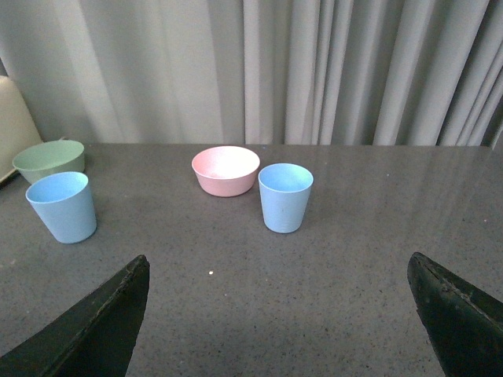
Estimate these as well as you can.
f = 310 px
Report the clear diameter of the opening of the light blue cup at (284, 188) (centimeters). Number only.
7.2
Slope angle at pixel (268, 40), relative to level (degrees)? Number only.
87
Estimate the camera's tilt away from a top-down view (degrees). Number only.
58
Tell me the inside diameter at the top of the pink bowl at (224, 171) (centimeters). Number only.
11.4
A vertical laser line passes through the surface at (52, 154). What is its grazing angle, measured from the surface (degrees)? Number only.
51
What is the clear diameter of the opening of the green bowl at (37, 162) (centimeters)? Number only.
11.4
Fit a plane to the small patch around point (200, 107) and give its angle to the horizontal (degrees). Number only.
83
